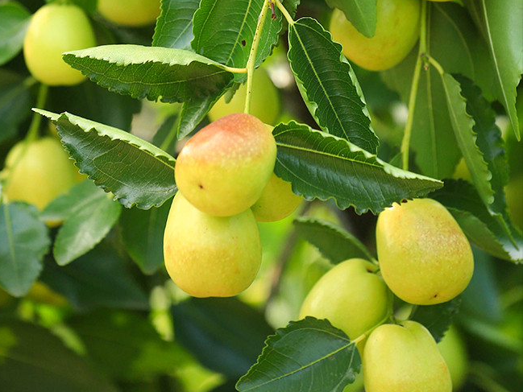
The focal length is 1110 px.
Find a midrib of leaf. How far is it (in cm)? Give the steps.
Position in the image: (320, 82)
Endpoints: (292, 24), (346, 137)
Span in the image = sqrt((346 - 292)^2 + (137 - 24)^2) = 125 px
Actual span: about 3.9 cm
Distance = focal length * actual span / span in the image = 1110 * 3.9 / 125 = 34.6 cm
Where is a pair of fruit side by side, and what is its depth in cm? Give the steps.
Position in the image: (222, 207)
Endpoints: (201, 295), (245, 113)
Span in the image = sqrt((245 - 201)^2 + (295 - 113)^2) = 187 px
Actual span: about 5.3 cm
Distance = focal length * actual span / span in the image = 1110 * 5.3 / 187 = 31.5 cm
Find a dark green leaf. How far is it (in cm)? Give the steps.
Position in the image: (150, 72)
Endpoints: (63, 57), (229, 81)
Span in the image = sqrt((229 - 63)^2 + (81 - 57)^2) = 168 px
Actual span: about 5.1 cm
Distance = focal length * actual span / span in the image = 1110 * 5.1 / 168 = 33.7 cm
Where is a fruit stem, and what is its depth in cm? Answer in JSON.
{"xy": [265, 6], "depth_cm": 35.0}
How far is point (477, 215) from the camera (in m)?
0.40
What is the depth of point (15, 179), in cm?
49.0
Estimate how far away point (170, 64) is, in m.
0.33
